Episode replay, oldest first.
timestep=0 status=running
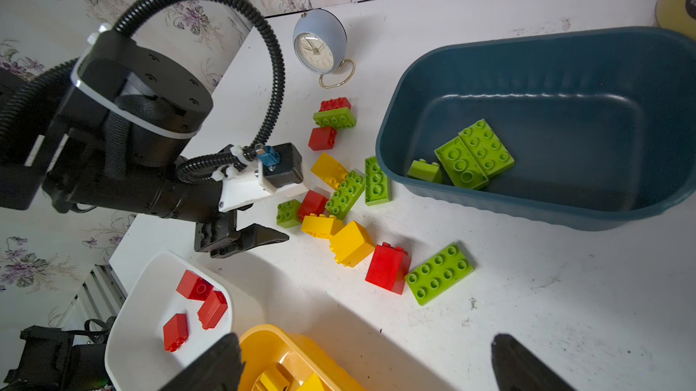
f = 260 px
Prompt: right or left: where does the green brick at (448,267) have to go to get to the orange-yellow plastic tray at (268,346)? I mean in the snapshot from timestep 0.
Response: Left.

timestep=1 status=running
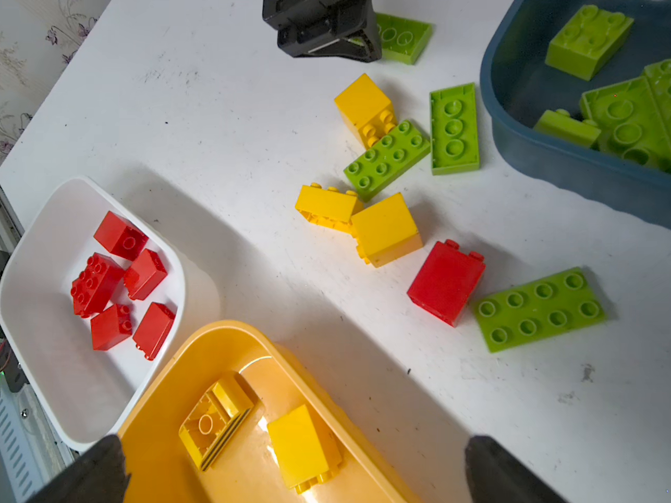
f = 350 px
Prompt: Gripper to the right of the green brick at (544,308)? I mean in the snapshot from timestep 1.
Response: No.

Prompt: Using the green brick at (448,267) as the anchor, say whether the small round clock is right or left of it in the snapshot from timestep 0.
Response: Left.

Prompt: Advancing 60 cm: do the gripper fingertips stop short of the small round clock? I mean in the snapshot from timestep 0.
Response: No.

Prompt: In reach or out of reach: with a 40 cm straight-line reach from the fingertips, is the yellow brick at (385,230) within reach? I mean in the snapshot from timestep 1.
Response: Yes.

